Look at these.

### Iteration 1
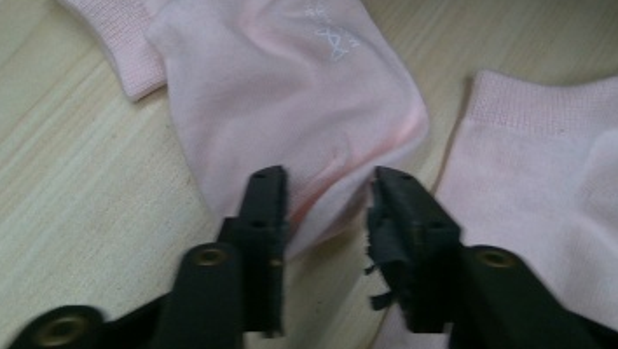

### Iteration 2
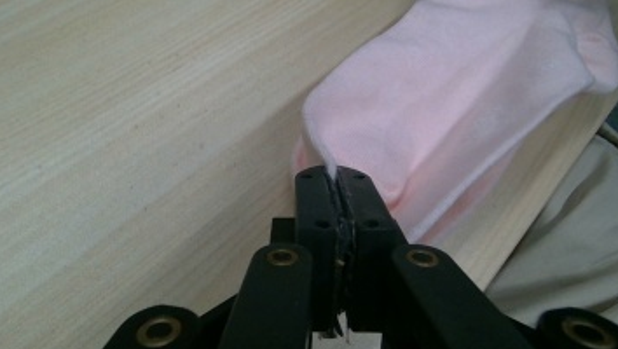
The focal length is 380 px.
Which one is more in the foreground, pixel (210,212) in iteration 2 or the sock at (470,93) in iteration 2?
pixel (210,212) in iteration 2
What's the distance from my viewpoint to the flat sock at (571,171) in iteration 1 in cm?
about 12.5 centimeters
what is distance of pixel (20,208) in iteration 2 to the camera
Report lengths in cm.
about 11.9 centimeters
